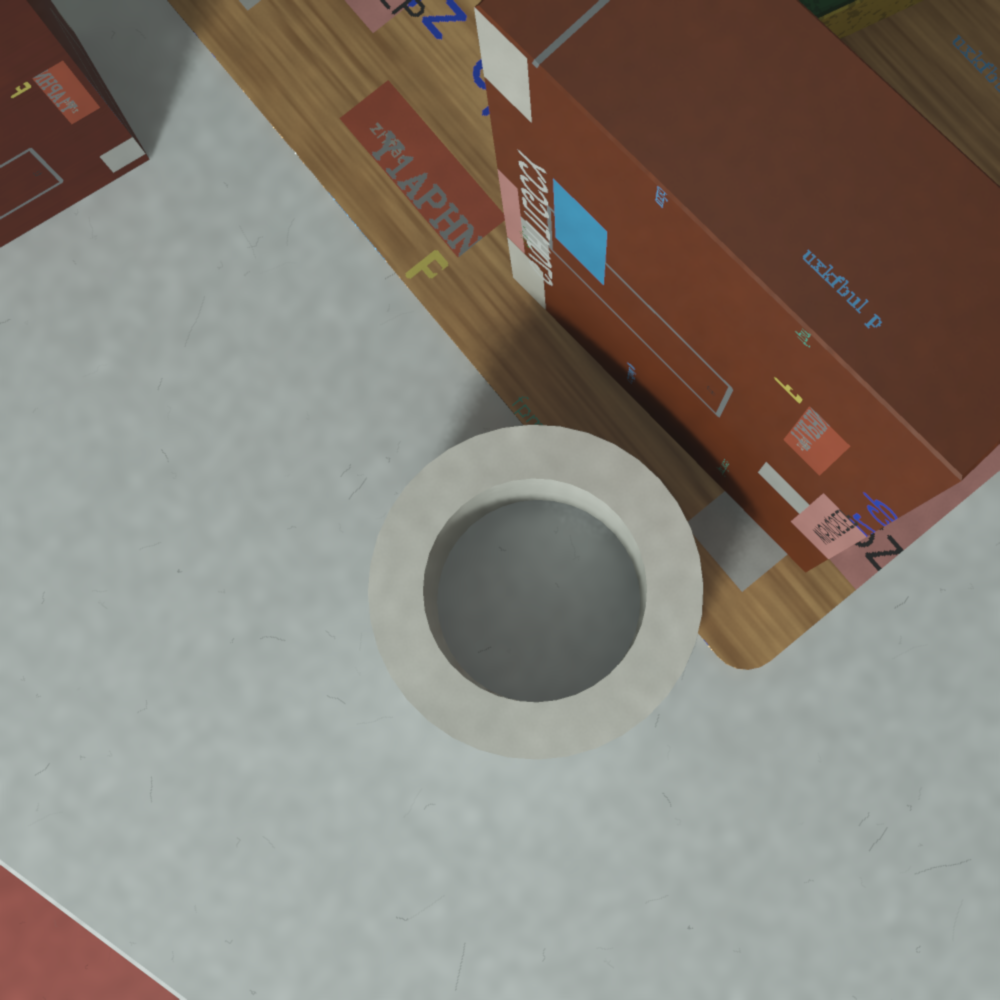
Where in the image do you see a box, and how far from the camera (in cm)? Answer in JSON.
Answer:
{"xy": [754, 249], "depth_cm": 30.7}

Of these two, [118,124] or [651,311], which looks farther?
[118,124]

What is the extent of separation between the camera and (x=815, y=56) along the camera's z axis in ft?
1.03

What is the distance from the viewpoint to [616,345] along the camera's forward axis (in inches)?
18.42

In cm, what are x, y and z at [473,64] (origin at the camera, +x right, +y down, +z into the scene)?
(-1.1, -17.4, 53.7)

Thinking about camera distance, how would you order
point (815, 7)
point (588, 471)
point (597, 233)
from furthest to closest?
point (815, 7) > point (588, 471) > point (597, 233)

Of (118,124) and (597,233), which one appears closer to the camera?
(597,233)

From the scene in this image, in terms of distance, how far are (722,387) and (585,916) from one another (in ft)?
0.68

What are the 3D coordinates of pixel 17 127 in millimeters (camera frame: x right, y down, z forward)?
(-170, -131, 474)

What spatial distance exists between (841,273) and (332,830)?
0.963ft

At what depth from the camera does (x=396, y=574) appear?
0.46 meters

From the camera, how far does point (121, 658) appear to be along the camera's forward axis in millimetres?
511

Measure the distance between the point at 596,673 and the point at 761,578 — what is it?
0.232 feet

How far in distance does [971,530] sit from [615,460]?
0.14 meters

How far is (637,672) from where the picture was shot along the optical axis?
0.45 meters

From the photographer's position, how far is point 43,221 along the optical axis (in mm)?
538

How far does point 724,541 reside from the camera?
503mm

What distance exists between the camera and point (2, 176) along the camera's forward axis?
49.5 centimetres
